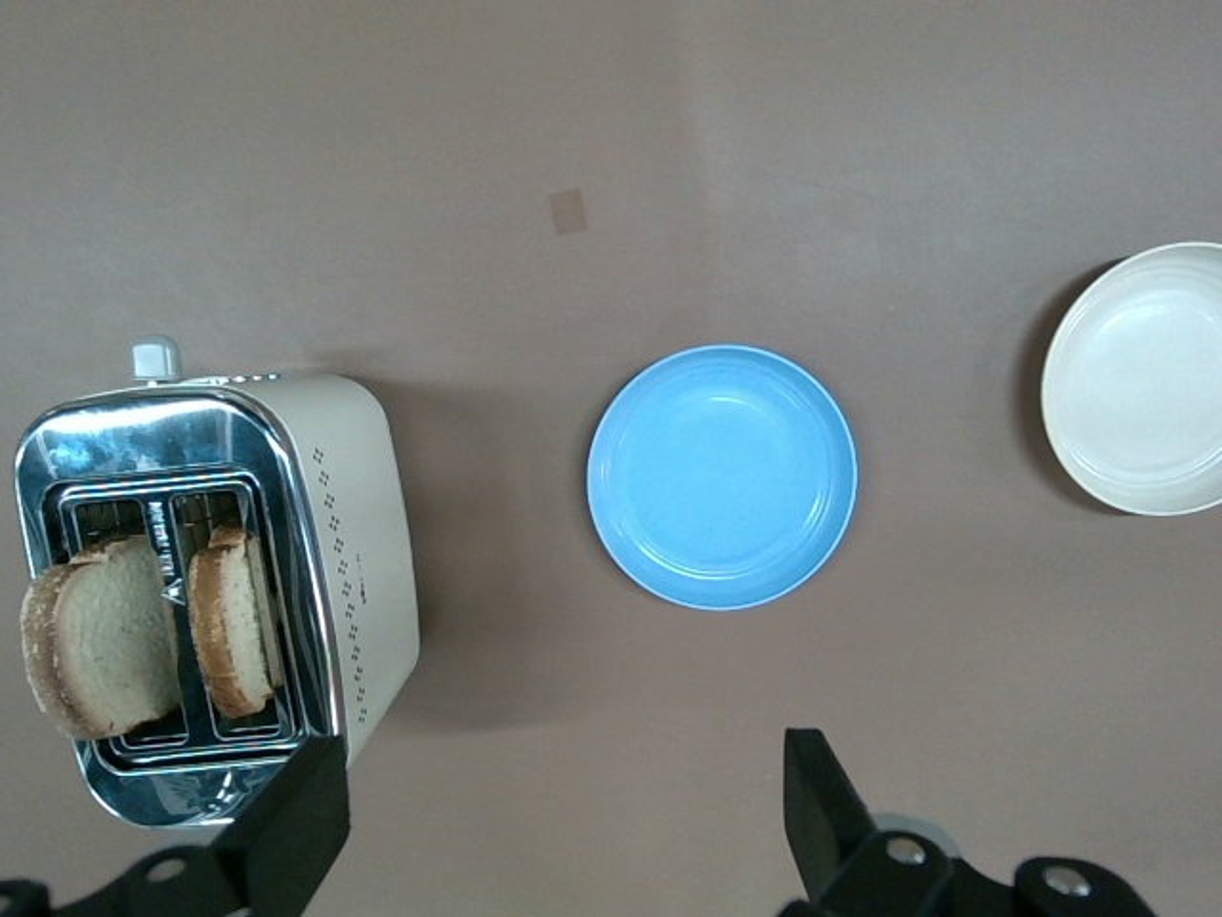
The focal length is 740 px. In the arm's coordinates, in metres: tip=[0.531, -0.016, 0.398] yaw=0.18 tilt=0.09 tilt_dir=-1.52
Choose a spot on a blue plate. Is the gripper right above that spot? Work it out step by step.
Blue plate: at (722, 459)
Spot straight below the gripper: (609, 458)
Error right in the image ≈ 0.085 m
Error up in the image ≈ -0.003 m
Image right, in the arm's axes = (cos(yaw), sin(yaw)) = (cos(0.18), sin(0.18)) = (0.984, 0.179)
Image up, in the arm's axes = (-sin(yaw), cos(yaw)) = (-0.179, 0.984)
Move = error right × image right + error up × image up = 0.085 × (0.984, 0.179) + (-0.003) × (-0.179, 0.984) = (0.084, 0.012) m
New position = tip + move = (0.531, -0.016) + (0.084, 0.012) = (0.615, -0.004) m
Distance to move = √(0.084² + 0.012²) = 0.085 m
Lined up (within 0.02 m)? 0.085 ≥ 0.02, so no
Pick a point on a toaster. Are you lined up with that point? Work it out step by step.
Toaster: at (167, 459)
Spot straight below the gripper: (609, 458)
Error right in the image ≈ -0.225 m
Error up in the image ≈ 0.032 m
Image right, in the arm's axes = (cos(yaw), sin(yaw)) = (cos(0.18), sin(0.18)) = (0.984, 0.179)
Image up, in the arm's axes = (-sin(yaw), cos(yaw)) = (-0.179, 0.984)
Move = error right × image right + error up × image up = -0.225 × (0.984, 0.179) + 0.032 × (-0.179, 0.984) = (-0.227, -0.009) m
New position = tip + move = (0.531, -0.016) + (-0.227, -0.009) = (0.304, -0.025) m
Distance to move = √((-0.227)² + (-0.009)²) = 0.227 m
Lined up (within 0.02 m)? 0.227 ≥ 0.02, so no
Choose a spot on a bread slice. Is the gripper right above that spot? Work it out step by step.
Bread slice: at (96, 612)
Spot straight below the gripper: (609, 458)
Error right in the image ≈ -0.260 m
Error up in the image ≈ -0.043 m
Image right, in the arm's axes = (cos(yaw), sin(yaw)) = (cos(0.18), sin(0.18)) = (0.984, 0.179)
Image up, in the arm's axes = (-sin(yaw), cos(yaw)) = (-0.179, 0.984)
Move = error right × image right + error up × image up = -0.260 × (0.984, 0.179) + (-0.043) × (-0.179, 0.984) = (-0.248, -0.089) m
New position = tip + move = (0.531, -0.016) + (-0.248, -0.089) = (0.283, -0.105) m
Distance to move = √((-0.248)² + (-0.089)²) = 0.263 m
Lined up (within 0.02 m)? 0.263 ≥ 0.02, so no
